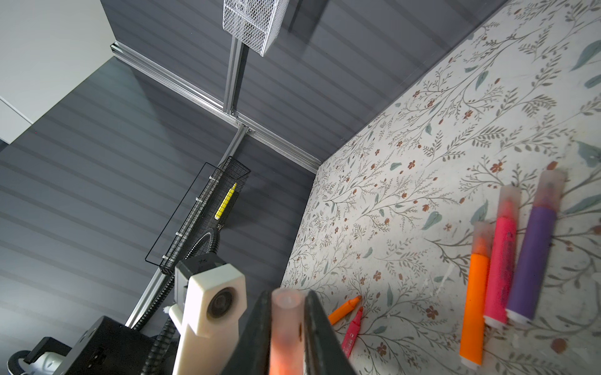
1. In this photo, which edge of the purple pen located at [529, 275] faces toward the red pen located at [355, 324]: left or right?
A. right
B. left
B. left
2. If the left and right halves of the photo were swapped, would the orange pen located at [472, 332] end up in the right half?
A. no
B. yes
A. no
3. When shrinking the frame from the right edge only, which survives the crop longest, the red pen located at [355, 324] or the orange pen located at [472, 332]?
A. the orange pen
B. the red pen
B. the red pen
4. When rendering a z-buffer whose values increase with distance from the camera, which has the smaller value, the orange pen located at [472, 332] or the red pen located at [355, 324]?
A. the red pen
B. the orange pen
B. the orange pen
